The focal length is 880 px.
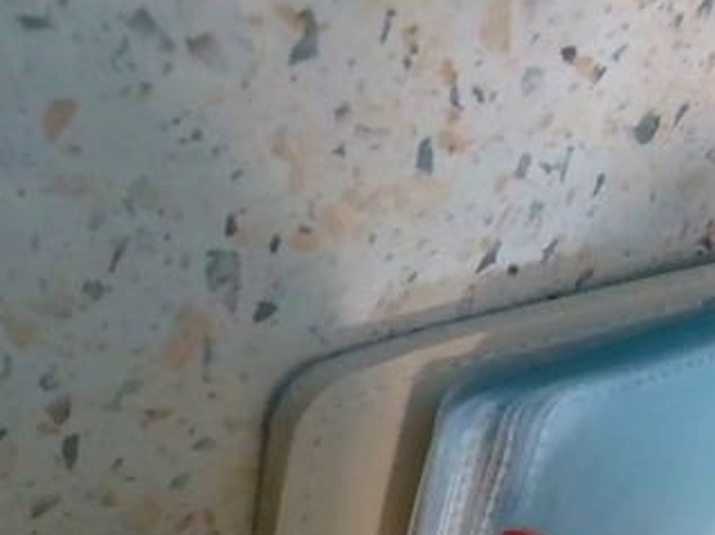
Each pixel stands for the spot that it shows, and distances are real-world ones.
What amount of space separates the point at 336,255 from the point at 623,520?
5.9 centimetres

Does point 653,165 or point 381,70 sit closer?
point 381,70

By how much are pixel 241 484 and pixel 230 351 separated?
0.048ft

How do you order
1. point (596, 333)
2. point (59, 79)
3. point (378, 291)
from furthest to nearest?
1. point (596, 333)
2. point (378, 291)
3. point (59, 79)

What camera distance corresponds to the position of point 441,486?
0.088 metres

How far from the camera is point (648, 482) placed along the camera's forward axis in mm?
110

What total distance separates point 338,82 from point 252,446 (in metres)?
0.032

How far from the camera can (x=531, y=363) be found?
0.096 meters

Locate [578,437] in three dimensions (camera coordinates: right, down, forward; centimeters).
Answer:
(2.3, 1.8, 9.4)

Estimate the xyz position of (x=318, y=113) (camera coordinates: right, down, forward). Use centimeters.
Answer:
(-0.3, -1.1, 6.8)

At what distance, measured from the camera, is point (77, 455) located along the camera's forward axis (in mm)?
65

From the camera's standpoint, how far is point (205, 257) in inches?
2.59

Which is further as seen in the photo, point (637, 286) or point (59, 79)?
point (637, 286)

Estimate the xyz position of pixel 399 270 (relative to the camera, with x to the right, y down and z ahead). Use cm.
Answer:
(0.4, 0.0, 8.0)

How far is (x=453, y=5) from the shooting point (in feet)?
0.237

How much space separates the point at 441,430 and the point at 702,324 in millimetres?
45

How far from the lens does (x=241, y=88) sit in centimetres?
6.3

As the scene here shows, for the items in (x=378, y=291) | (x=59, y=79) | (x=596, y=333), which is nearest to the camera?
(x=59, y=79)

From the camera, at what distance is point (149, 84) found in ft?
0.189

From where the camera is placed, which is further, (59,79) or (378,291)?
(378,291)

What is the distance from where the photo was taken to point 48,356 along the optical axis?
2.36 inches
